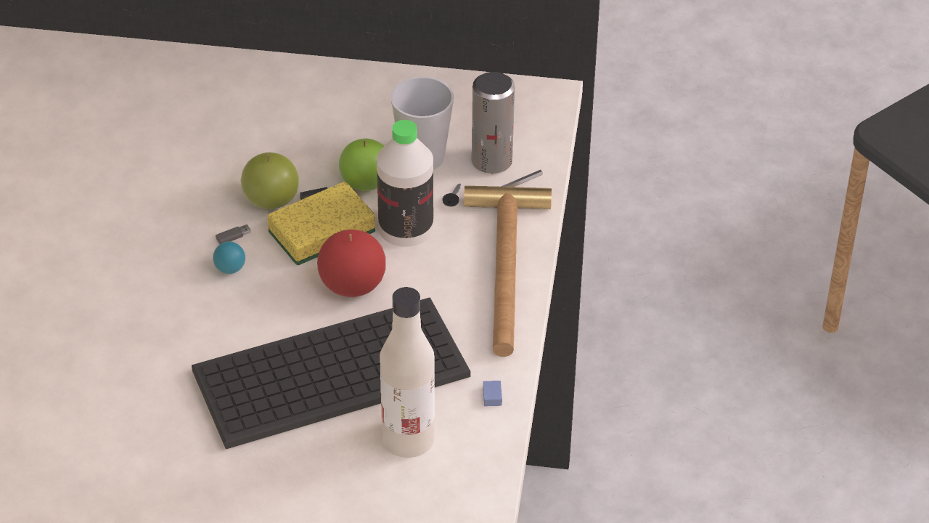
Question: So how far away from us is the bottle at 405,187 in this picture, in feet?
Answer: It's roughly 8.7 ft from the lens.

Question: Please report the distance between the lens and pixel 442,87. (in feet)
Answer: It's roughly 9.2 ft from the lens.

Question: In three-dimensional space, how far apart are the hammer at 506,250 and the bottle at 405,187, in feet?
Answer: Just about 0.5 ft.

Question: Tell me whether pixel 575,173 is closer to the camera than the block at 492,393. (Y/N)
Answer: N

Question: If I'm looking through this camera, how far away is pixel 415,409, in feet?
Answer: 8.0 ft or so.

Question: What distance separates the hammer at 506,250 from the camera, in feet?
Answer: 8.8 ft.

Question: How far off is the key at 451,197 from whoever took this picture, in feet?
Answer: 9.2 ft, roughly.

